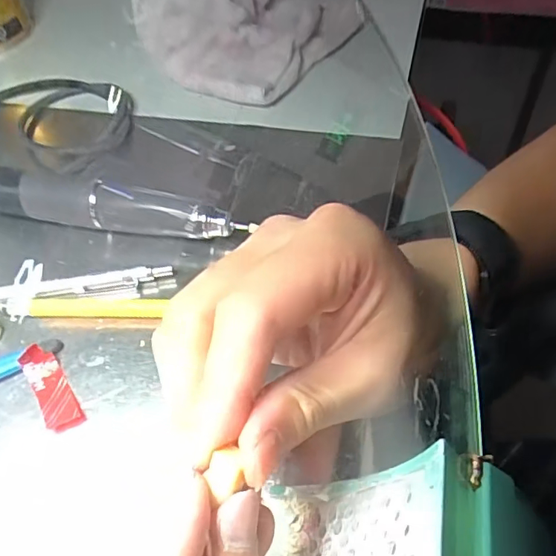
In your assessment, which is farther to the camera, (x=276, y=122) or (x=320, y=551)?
(x=276, y=122)

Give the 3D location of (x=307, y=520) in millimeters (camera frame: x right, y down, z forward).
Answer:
(12, 95, 181)

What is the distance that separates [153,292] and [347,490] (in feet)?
0.535

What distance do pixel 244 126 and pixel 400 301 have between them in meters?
0.240

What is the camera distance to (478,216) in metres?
0.245

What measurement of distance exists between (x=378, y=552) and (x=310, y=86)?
0.349 metres

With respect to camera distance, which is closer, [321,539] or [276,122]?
[321,539]

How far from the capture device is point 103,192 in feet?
0.988

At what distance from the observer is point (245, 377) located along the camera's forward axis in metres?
0.134

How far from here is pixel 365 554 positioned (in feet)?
0.474

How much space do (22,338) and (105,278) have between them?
0.052 m

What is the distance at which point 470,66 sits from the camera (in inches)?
25.33

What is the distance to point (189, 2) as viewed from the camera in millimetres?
390

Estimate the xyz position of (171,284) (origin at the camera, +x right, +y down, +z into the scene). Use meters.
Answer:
(-0.058, 0.008, 0.286)

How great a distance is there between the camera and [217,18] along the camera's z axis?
0.389 metres

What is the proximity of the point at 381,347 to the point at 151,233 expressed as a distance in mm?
176

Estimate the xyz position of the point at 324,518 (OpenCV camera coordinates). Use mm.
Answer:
(18, 90, 173)

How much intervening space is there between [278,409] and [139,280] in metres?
0.165

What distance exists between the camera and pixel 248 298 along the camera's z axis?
0.462 ft

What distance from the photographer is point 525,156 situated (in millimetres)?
315
